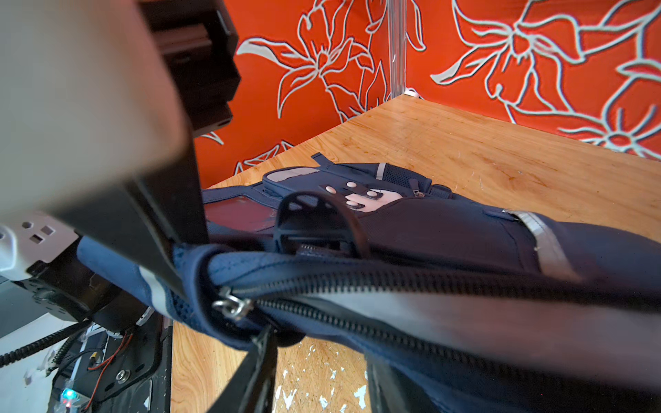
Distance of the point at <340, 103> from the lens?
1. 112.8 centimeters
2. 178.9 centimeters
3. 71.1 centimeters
3.
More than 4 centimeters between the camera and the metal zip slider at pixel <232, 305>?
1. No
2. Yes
2.
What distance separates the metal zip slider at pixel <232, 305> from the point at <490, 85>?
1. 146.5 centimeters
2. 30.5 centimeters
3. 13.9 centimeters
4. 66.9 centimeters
4.
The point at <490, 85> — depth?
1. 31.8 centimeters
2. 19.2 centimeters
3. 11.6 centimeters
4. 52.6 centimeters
4.
